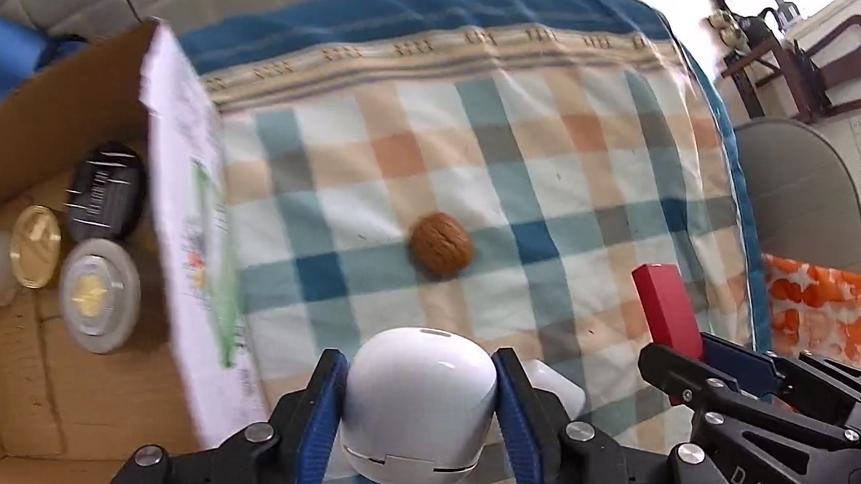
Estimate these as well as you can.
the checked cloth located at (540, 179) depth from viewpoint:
10.2 inches
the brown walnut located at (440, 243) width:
1.7 inches
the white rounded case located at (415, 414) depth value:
3.8 inches
